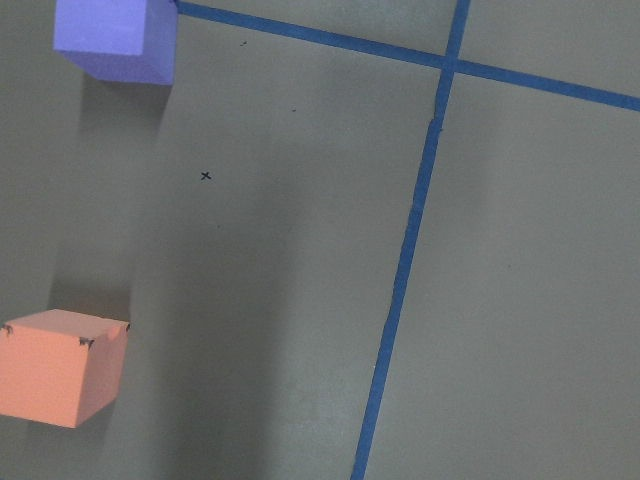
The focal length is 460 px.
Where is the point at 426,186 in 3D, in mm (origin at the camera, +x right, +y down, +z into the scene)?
(81, -40, 357)

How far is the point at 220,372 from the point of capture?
14.16 inches

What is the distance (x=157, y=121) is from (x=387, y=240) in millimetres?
201

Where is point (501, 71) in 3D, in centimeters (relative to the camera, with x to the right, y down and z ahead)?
(13.9, -12.9, 35.6)

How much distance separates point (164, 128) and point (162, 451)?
252 mm

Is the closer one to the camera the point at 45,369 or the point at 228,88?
the point at 45,369

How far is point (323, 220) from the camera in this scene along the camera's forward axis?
35.8cm

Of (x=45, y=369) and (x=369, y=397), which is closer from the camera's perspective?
(x=45, y=369)

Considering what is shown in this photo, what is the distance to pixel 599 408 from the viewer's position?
35.8 cm

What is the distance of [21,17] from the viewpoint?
0.359 metres

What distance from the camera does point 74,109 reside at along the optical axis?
35.9 centimetres

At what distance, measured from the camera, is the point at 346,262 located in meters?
0.358

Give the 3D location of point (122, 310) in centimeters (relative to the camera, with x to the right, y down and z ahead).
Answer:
(-15.5, 5.6, 36.0)

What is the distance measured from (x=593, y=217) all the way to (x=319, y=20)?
261 mm

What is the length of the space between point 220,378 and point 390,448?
14.3cm

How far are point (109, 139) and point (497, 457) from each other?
1.279ft

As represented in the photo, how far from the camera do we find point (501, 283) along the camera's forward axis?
35.8cm

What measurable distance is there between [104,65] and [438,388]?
1.123 ft

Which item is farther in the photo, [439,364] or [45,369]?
[439,364]

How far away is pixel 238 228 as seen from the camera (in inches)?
14.12

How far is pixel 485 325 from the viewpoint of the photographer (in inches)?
14.10
